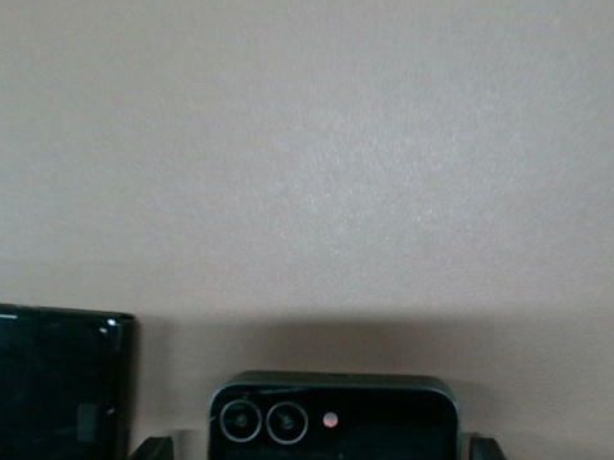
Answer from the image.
Could you estimate how far the surface at [555, 331] is from the camera? 144 millimeters.
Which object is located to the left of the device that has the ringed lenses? A glossy black rectangular object
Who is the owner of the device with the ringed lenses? It is not possible to tell from the photo who owns the device.
How far from the camera would you say the spot at pixel [27, 416] is? 156 millimeters.
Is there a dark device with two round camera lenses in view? Yes, a dark device with two round camera lenses is visible at the bottom of the photo.
